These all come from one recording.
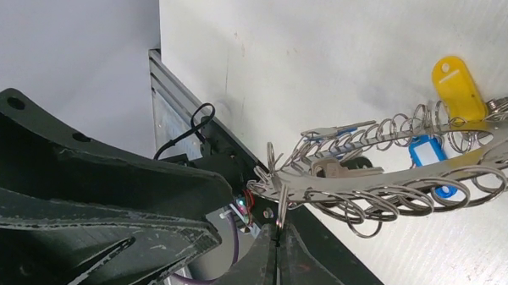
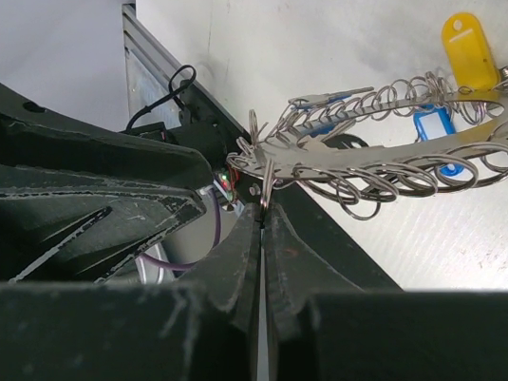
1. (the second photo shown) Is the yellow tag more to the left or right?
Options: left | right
right
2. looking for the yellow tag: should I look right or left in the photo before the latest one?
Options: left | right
right
